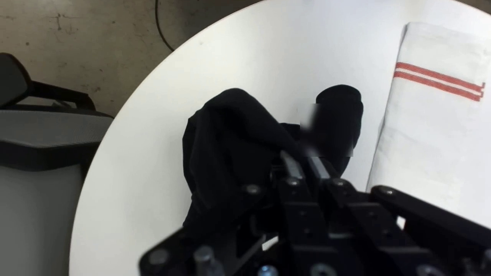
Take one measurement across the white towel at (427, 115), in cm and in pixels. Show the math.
Physical size ≈ 14.0 cm
Endpoints: (387, 106), (475, 127)
Size in pixels = √((475 − 387)² + (127 − 106)²) = 90 px
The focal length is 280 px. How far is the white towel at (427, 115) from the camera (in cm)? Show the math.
Distance from the camera = focal length × physical size ÷ size in pixels = 280 × 14.0 ÷ 90 = 43.6 cm
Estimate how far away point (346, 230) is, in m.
0.106
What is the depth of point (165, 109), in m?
0.442
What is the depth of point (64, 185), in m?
0.466
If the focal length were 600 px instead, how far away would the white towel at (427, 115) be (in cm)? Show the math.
Distance from the camera = focal length × physical size ÷ size in pixels = 600 × 14.0 ÷ 90 = 93.3 cm
